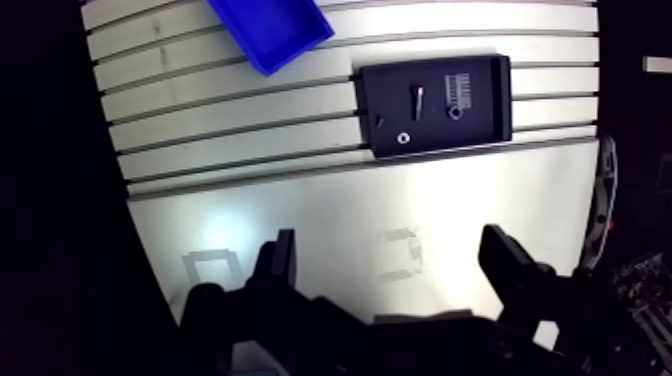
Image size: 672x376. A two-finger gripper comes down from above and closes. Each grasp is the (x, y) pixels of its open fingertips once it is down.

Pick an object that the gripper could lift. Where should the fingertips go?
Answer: [[433, 50], [436, 71]]

